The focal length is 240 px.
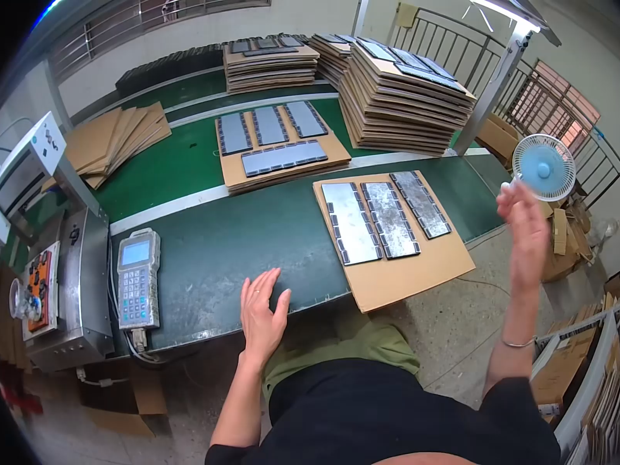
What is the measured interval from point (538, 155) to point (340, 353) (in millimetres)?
773

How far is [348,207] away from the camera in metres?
0.514

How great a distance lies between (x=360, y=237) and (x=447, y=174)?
406 millimetres

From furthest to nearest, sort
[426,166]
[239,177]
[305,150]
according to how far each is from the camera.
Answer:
[426,166] → [305,150] → [239,177]

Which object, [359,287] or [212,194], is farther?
[212,194]

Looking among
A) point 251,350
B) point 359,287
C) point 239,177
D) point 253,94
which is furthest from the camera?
point 253,94

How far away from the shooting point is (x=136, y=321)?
336mm

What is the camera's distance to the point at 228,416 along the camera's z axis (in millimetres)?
294

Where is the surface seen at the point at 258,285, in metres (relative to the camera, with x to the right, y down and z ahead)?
(-0.090, 0.090, 0.397)

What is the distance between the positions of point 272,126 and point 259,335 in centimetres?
52.5

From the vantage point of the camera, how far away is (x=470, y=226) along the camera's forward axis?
55.2 cm

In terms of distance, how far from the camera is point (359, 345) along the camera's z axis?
0.488 meters

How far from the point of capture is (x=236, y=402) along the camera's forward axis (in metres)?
0.303

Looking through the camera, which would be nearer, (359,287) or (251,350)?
(251,350)

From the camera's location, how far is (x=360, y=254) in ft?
1.491

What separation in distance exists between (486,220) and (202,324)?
0.770 metres

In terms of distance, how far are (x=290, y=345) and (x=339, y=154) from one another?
474 millimetres

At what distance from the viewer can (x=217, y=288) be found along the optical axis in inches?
16.41

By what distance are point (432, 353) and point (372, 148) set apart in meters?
1.043

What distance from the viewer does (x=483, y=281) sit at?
1.245 m

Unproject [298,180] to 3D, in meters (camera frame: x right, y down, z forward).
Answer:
(-0.028, -0.120, 0.549)

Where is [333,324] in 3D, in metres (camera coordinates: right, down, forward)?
(0.055, 0.227, 0.560)

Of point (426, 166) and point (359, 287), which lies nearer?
point (359, 287)
